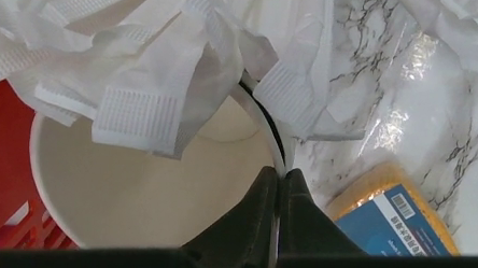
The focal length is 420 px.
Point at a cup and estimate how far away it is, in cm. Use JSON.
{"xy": [110, 196], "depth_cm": 16.3}
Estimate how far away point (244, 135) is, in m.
0.20
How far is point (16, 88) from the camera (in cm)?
7.7
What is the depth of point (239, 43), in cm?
9.0
